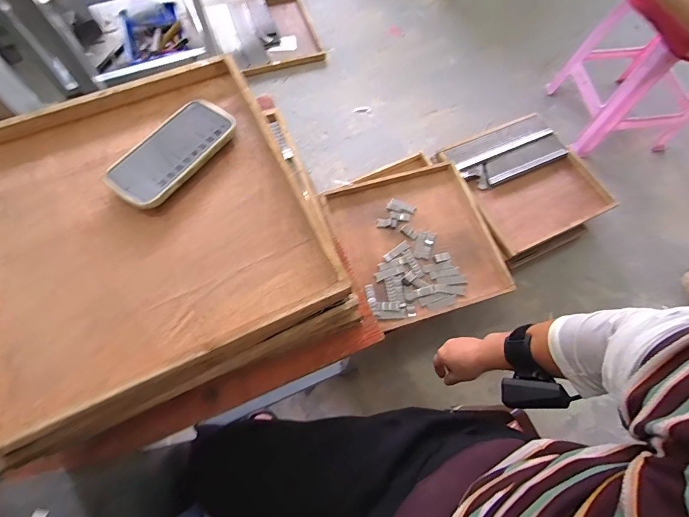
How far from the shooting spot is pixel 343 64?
1.468 m

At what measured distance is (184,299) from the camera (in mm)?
411

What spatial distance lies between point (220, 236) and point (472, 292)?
69.4 cm

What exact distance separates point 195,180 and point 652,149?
1668 mm

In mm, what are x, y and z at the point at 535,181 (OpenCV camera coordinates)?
(603, -243, 1132)

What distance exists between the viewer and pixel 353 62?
4.967 feet

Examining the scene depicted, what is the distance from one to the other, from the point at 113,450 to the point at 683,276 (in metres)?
1.531

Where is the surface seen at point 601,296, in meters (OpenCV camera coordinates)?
(0.755, 0.112, 1.053)

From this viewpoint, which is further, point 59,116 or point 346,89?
point 346,89

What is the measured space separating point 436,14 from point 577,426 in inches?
64.20

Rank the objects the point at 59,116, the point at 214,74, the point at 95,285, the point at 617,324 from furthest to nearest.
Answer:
the point at 214,74
the point at 59,116
the point at 95,285
the point at 617,324

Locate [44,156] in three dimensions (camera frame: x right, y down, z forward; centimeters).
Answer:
(-39.3, -13.4, 46.9)

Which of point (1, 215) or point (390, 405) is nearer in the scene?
point (1, 215)

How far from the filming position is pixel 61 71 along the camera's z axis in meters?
1.038

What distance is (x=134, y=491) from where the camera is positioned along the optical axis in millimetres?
433

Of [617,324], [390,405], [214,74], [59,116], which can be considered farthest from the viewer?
[390,405]

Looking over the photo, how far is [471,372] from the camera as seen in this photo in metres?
0.517

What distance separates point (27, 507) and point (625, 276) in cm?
141.3

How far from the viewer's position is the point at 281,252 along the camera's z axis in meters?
0.435

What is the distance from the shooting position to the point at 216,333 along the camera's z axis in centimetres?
38.3

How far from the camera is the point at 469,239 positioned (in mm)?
973

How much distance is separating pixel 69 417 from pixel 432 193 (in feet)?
2.987

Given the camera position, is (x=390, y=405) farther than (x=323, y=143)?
No
